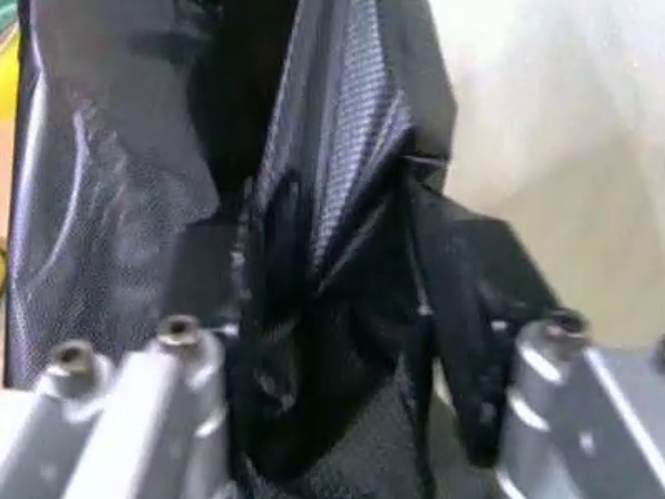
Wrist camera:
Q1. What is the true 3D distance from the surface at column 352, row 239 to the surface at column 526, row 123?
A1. Approximately 235 millimeters.

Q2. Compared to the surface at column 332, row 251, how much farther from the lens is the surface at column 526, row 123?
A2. 204 millimeters behind.

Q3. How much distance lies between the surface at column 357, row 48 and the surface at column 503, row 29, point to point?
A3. About 207 millimeters apart.

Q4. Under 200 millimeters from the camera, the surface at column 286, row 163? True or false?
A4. True.

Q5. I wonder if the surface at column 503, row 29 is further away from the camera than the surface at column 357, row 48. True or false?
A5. True.

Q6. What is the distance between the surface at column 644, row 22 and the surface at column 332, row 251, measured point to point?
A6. Approximately 206 millimeters.

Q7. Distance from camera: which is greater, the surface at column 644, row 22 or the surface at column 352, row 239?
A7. Farther: the surface at column 644, row 22

